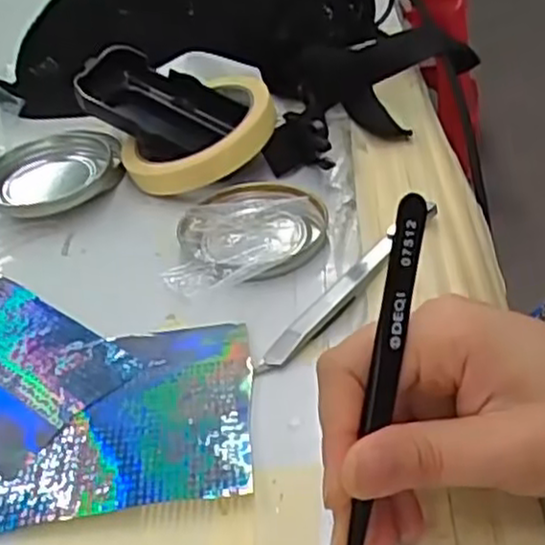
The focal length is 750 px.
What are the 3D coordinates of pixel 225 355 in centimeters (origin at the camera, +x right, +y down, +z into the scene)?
(-2.1, 3.7, 33.1)

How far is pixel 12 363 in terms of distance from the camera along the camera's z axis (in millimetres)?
334

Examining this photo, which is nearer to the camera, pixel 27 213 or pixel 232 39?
pixel 27 213

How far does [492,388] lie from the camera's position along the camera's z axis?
231 millimetres

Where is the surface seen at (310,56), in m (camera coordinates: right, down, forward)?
(0.025, -0.139, 0.492)

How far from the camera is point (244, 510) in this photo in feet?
0.873

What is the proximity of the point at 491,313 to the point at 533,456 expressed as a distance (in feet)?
0.152

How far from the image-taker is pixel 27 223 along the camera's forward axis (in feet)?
1.429

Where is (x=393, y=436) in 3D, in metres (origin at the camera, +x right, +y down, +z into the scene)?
(0.036, 0.049, 0.220)

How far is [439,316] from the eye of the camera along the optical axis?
23.4 cm

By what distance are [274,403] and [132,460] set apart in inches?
2.47

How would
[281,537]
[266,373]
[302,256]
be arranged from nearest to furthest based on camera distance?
[281,537] < [266,373] < [302,256]

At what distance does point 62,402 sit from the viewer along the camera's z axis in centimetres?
31.4

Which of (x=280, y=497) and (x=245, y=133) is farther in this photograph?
(x=245, y=133)

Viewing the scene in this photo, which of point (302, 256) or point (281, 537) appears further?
point (302, 256)

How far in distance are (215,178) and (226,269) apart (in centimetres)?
8.5

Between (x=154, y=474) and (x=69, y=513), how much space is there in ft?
0.111

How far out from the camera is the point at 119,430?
299mm

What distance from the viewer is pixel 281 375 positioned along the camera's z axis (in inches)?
12.61

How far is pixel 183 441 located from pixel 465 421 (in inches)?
4.53

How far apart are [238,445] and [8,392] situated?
109 millimetres

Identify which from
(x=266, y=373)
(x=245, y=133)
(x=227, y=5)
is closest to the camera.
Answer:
(x=266, y=373)

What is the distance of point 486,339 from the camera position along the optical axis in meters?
0.233
